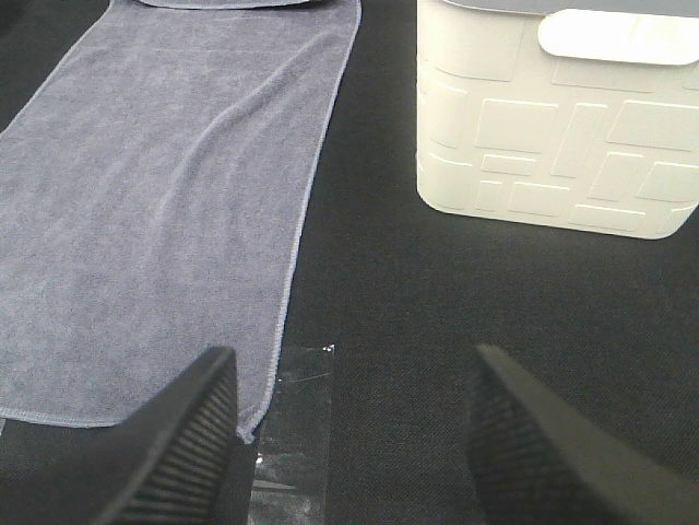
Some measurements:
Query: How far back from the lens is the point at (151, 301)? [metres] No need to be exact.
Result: 0.40 metres
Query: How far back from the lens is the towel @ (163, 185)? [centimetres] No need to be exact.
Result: 47 centimetres
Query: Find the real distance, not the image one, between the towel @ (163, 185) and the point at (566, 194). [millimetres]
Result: 327 millimetres
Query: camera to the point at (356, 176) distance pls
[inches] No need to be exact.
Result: 19 inches
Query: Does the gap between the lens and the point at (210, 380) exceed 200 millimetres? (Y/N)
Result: N
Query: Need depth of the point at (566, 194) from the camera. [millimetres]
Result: 405 millimetres
